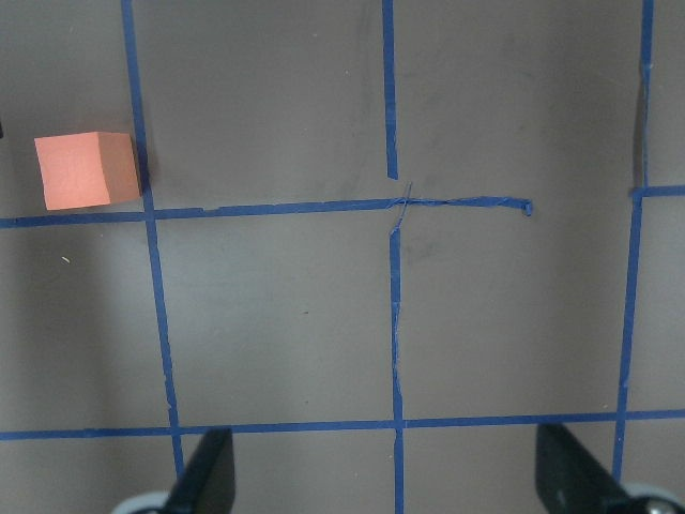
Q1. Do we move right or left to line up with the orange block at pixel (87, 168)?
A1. Confirmed: left.

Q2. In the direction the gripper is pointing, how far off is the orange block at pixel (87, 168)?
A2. Around 282 mm forward.

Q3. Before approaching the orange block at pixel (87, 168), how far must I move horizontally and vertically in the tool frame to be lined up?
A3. Shift 239 mm left and 107 mm up.

